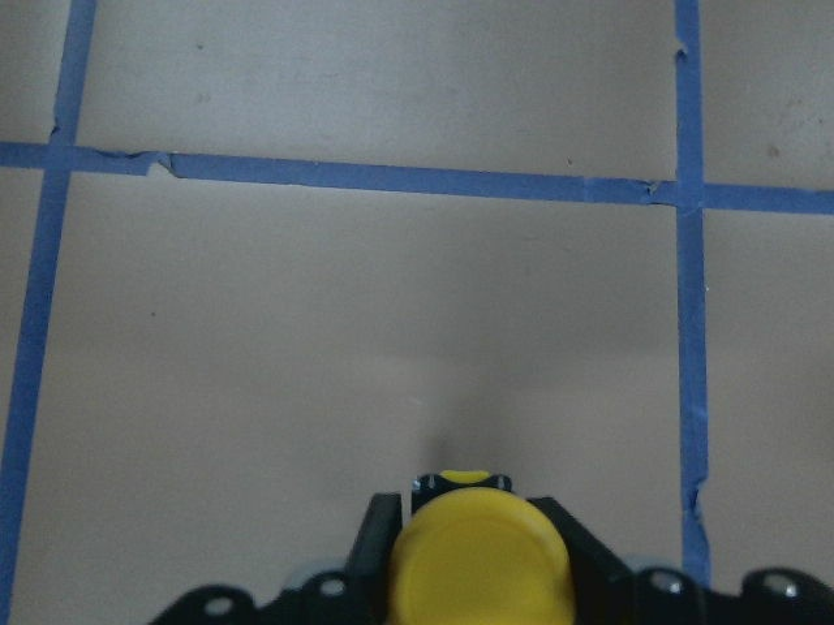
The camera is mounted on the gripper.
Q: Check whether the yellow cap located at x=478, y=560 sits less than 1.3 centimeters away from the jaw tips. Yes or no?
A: no
